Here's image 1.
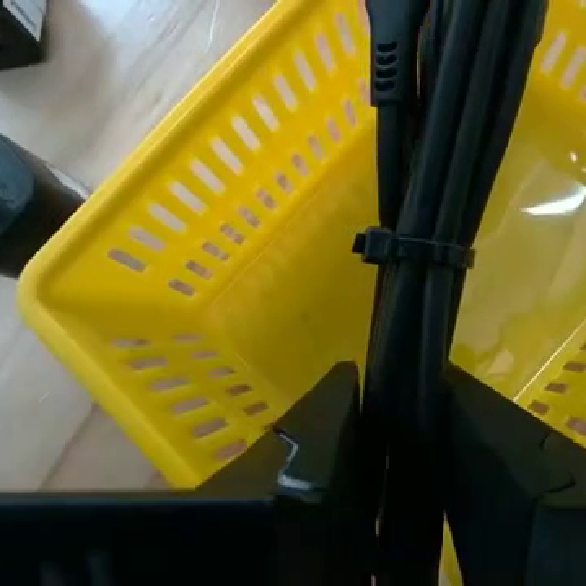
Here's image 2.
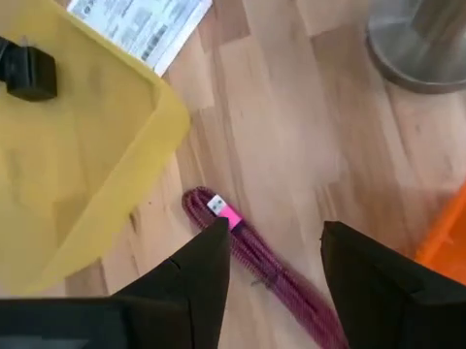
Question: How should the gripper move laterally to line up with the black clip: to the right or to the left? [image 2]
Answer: left

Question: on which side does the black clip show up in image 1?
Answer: right

